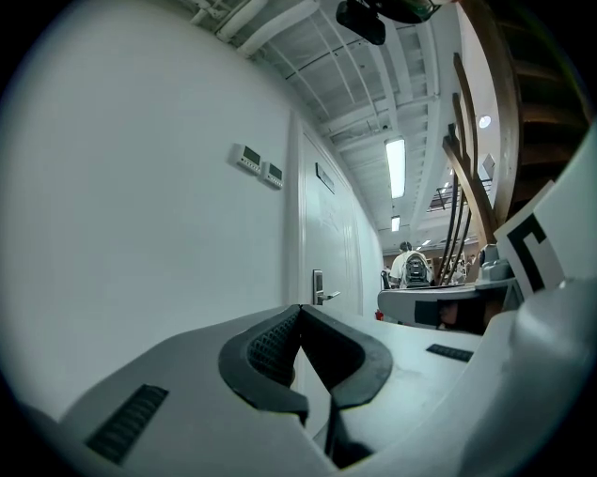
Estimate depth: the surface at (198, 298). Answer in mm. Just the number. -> 251
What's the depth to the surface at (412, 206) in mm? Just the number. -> 3013
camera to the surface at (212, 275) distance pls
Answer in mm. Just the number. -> 287
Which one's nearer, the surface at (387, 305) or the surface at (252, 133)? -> surface at (387, 305)
